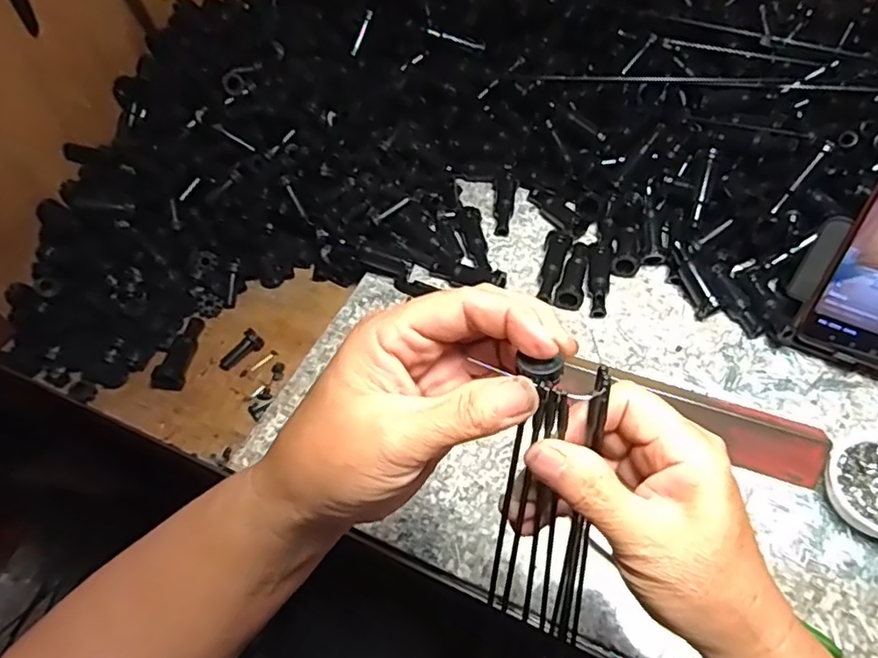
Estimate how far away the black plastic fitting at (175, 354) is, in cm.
52.5
